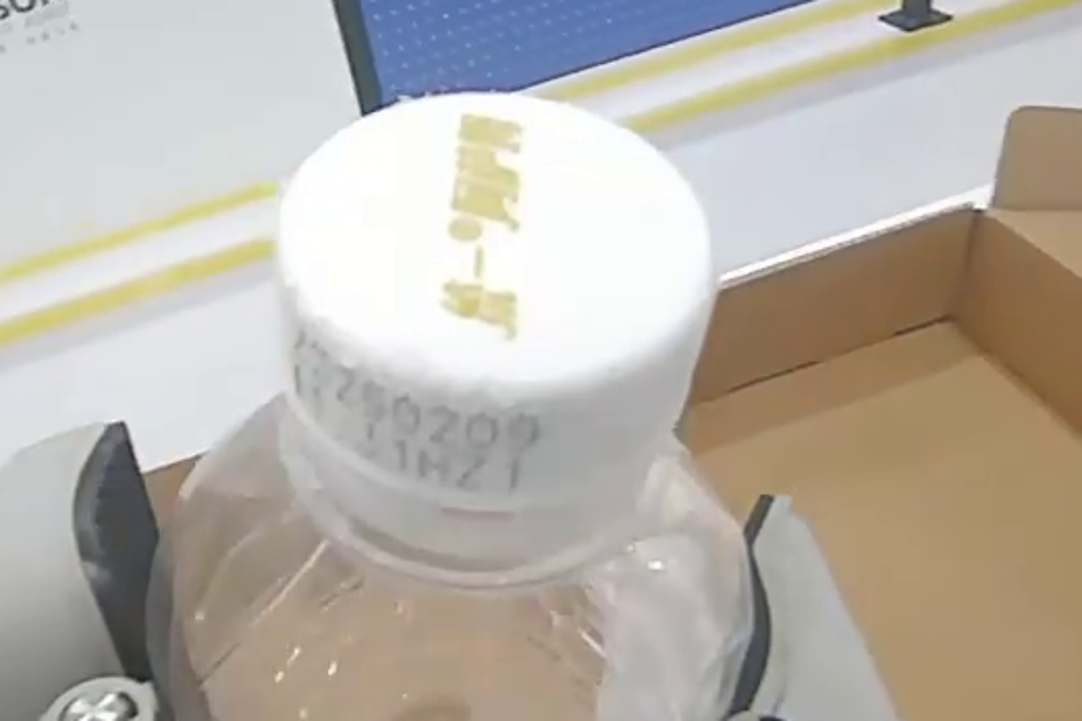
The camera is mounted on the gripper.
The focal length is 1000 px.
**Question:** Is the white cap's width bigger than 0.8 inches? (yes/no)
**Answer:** yes

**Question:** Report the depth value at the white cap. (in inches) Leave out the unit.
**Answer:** 3.0

